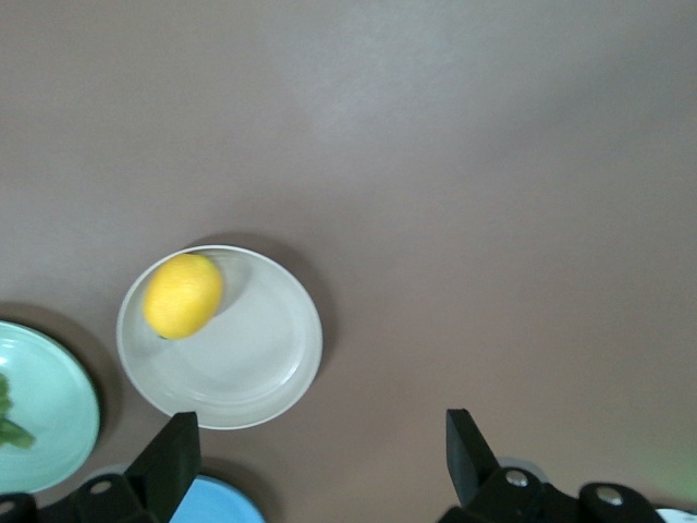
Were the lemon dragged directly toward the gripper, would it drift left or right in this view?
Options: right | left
right
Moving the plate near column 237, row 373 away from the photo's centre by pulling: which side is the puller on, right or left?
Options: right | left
left
